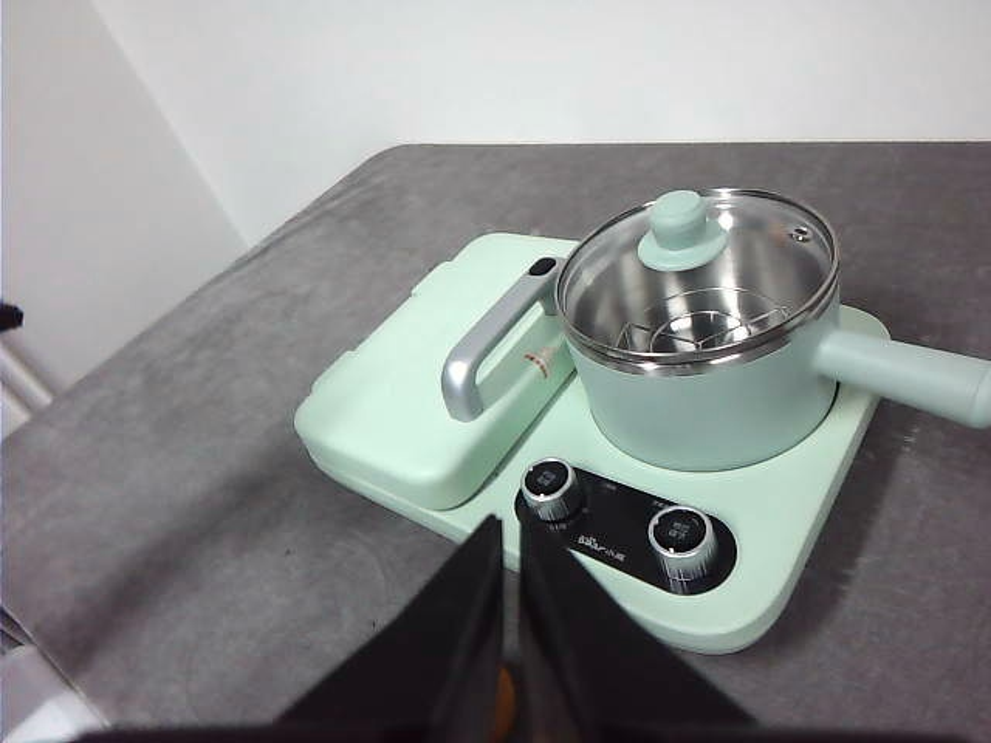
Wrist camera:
How far does the pot @ (x=705, y=395) sit to either side of the jaws?
right by 10.3 centimeters

How much further along its pointing direction must the tool tip go to reach the level of the pot @ (x=705, y=395)?
~23.1 centimeters

